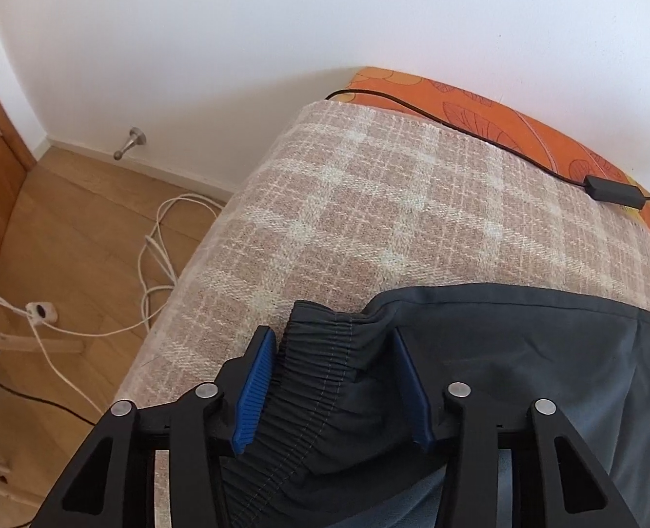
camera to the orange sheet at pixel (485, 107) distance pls About 220 millimetres.
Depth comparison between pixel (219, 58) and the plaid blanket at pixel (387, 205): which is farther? Pixel (219, 58).
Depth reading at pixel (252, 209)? About 154 millimetres.
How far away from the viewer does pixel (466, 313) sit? About 117 millimetres.
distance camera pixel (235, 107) About 378 millimetres.
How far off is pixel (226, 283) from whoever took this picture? About 134 millimetres.
